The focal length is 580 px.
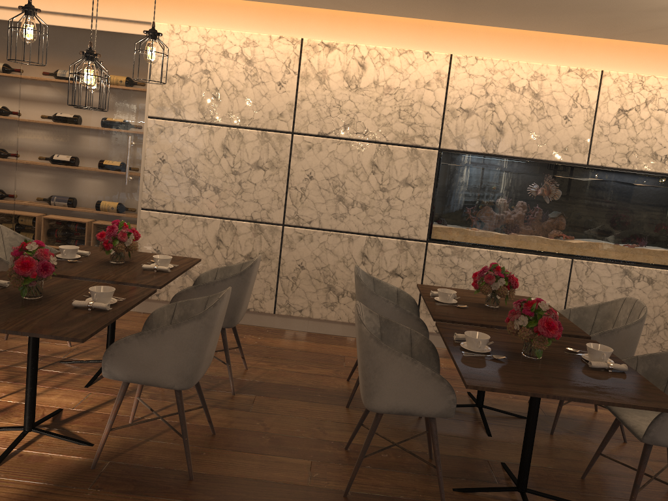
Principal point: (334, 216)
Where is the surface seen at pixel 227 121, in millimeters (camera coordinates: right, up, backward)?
(-905, 813, -4898)

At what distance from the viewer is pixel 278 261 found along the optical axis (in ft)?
16.4

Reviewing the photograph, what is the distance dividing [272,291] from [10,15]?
3.24 meters

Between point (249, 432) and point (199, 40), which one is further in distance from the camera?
point (199, 40)

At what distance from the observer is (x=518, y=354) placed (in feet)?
9.23

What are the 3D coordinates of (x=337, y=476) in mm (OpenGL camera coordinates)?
(18, -1291, -2871)

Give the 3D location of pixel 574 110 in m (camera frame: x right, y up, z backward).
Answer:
(2.00, 0.88, -4.79)

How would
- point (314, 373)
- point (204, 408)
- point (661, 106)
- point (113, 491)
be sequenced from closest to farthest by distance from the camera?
point (113, 491), point (204, 408), point (314, 373), point (661, 106)

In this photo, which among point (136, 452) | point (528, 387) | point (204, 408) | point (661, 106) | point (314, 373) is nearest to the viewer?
point (528, 387)

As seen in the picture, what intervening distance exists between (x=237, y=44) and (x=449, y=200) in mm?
2219

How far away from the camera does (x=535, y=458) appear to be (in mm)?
3272

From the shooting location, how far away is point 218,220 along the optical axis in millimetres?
4992

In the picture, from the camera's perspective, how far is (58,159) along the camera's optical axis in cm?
503

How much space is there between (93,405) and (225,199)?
6.90 ft

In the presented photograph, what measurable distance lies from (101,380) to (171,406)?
0.58m

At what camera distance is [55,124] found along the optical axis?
4996 millimetres

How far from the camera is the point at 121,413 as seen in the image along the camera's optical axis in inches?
128

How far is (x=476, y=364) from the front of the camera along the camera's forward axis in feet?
8.55

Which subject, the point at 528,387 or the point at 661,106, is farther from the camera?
the point at 661,106

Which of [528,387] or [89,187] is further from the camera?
[89,187]

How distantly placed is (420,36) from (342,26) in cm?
66

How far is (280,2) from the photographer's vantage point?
170 inches

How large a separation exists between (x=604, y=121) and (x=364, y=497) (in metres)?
3.63
